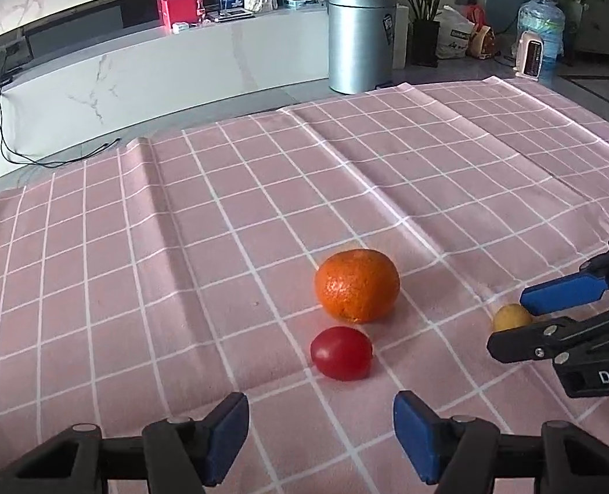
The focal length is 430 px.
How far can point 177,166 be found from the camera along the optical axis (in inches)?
15.74

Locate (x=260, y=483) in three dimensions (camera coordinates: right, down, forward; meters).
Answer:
(-0.021, 0.108, 0.178)

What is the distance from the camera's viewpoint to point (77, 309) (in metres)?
0.265

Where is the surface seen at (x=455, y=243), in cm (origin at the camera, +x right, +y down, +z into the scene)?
(10.8, -0.4, 29.9)

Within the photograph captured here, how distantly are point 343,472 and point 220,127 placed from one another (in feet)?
1.248

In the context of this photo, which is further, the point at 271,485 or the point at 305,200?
the point at 305,200

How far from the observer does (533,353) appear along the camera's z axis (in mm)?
187

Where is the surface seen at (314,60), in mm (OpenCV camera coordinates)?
(37, -761, 1650)

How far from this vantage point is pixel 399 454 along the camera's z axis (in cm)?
18.6

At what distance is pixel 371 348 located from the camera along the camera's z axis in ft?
0.724

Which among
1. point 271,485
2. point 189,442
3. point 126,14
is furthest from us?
point 126,14

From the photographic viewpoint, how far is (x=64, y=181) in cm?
40.2

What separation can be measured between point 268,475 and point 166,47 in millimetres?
1516

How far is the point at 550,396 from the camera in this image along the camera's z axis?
20.2 centimetres

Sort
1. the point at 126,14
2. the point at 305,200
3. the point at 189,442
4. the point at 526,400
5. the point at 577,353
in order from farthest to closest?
the point at 126,14
the point at 305,200
the point at 526,400
the point at 577,353
the point at 189,442

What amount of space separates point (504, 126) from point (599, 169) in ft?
0.401

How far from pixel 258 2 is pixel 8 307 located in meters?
1.595

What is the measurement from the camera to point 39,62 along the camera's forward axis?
1369mm

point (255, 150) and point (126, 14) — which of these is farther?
point (126, 14)

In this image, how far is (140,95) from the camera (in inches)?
56.18

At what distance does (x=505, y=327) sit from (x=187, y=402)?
0.590ft

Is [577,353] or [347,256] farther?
[347,256]

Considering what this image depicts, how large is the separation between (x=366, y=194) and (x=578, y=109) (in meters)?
0.434
